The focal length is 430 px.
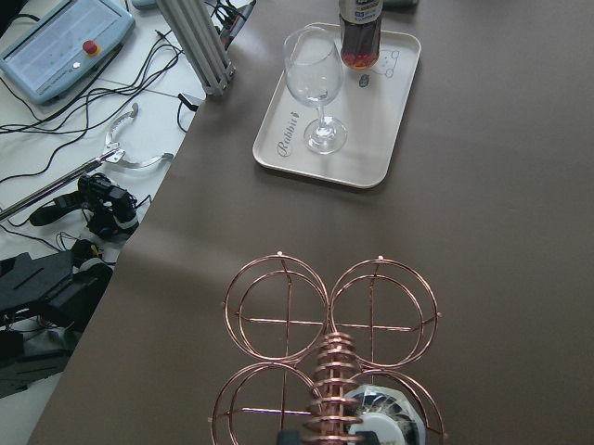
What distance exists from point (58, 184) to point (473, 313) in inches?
30.36

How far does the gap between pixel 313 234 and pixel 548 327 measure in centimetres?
33.2

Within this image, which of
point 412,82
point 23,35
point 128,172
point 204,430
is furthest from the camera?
point 23,35

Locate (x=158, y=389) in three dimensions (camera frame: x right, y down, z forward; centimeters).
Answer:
(-19.2, 22.8, 59.7)

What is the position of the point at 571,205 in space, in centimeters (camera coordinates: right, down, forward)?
(37.9, -2.7, 59.7)

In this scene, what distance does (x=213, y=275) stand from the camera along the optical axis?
64.5 centimetres

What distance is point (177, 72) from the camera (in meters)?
0.942

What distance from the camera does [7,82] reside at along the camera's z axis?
101.4 cm

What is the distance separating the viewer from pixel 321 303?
60.5 cm

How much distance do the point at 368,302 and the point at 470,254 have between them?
0.511ft

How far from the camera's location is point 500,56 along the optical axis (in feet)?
2.312

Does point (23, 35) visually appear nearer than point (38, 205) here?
No

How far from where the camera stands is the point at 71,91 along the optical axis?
0.974 m

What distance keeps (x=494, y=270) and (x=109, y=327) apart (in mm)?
556

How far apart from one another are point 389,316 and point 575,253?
0.261 m

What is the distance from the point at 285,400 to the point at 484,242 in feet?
1.133

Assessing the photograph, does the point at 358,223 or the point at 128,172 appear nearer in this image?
the point at 358,223

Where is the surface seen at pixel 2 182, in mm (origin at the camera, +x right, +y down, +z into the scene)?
(-621, -90, 905)

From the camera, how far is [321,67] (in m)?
0.525

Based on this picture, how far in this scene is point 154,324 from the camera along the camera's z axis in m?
0.632

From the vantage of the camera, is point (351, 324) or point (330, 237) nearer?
point (351, 324)

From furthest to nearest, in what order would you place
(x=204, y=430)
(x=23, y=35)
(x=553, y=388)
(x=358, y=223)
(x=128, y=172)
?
(x=23, y=35)
(x=128, y=172)
(x=358, y=223)
(x=204, y=430)
(x=553, y=388)

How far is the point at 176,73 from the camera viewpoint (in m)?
0.941
